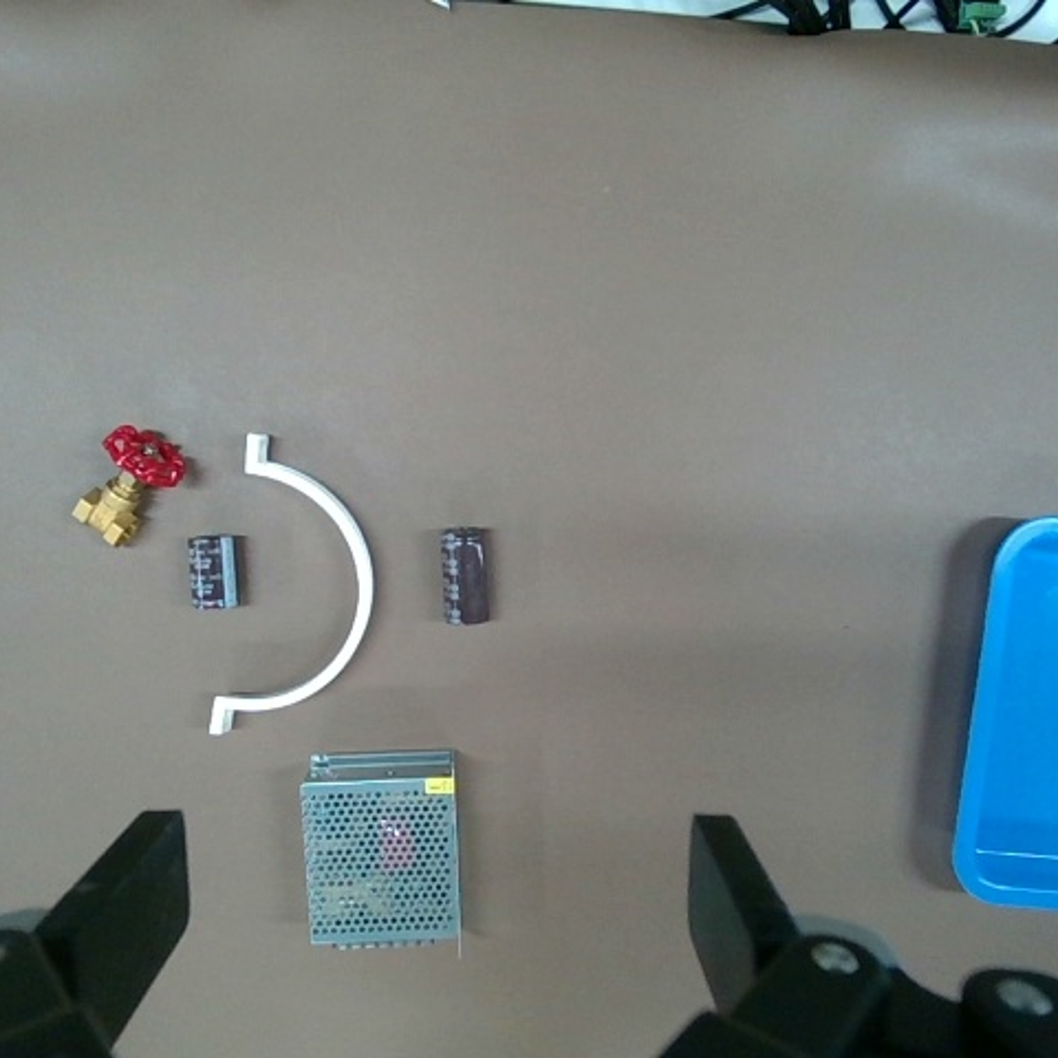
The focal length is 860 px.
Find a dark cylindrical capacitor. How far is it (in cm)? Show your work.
Position in the image: (470, 571)
Edge pixels: (462, 527), (468, 624)
Size in pixels = sqrt((468 - 462)^2 + (624 - 527)^2) = 97 px
Physical size ≈ 6.2 cm
Depth = focal length * physical size / size in pixels = 860 * 6.2 / 97 = 55.0 cm
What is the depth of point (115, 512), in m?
0.54
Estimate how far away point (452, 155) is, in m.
0.55
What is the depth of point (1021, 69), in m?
0.56
